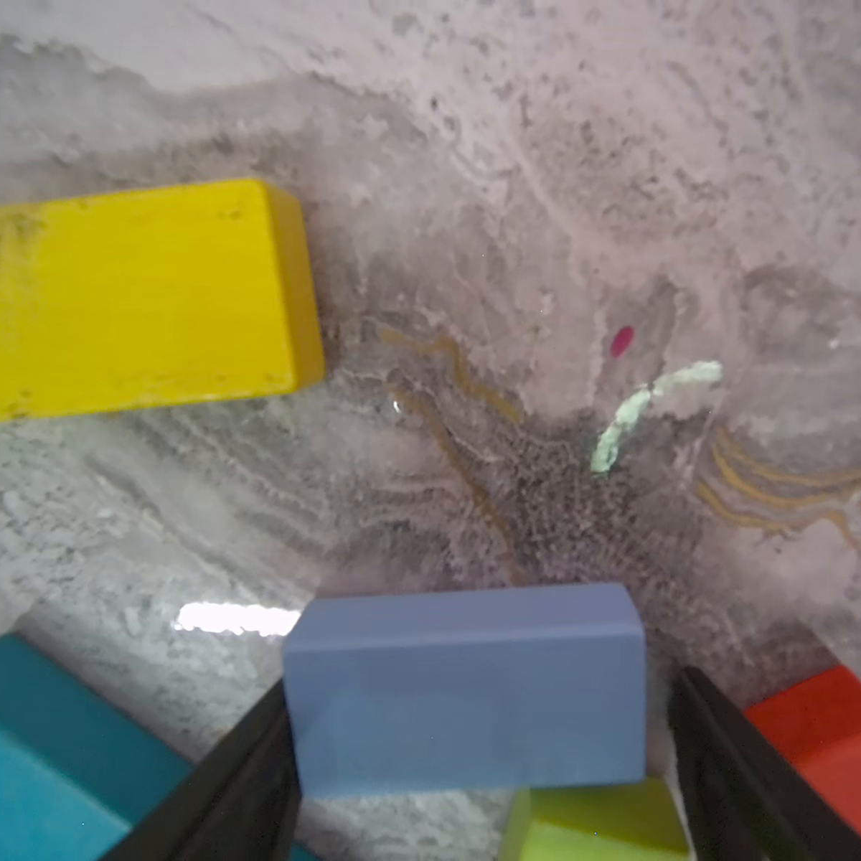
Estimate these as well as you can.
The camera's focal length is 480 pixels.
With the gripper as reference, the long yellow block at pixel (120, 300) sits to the left.
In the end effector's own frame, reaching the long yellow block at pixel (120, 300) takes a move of 5 cm to the left, 7 cm up and 1 cm forward.
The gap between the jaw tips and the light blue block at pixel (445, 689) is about 2 cm.
